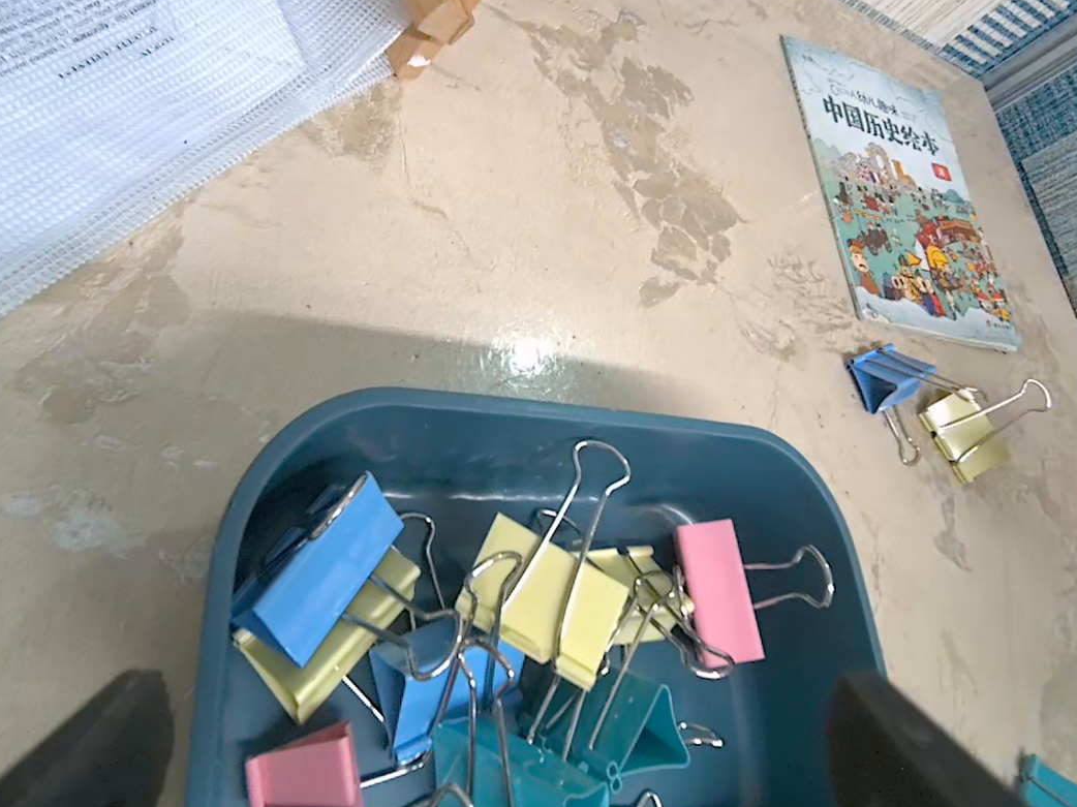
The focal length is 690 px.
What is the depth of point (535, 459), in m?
0.247
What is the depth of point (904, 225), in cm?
53.4
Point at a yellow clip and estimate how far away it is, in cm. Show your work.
Location: (529, 624)
Opposite edges: (477, 563), (612, 641)
Size in the image = sqrt((612 - 477)^2 + (641 - 563)^2) = 156 px
Actual size: about 5.0 cm
Distance from the camera = focal length * actual size / size in the image = 690 * 5.0 / 156 = 22.1 cm
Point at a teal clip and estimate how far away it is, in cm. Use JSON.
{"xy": [563, 801], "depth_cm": 19.9}
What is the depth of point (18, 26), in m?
0.246
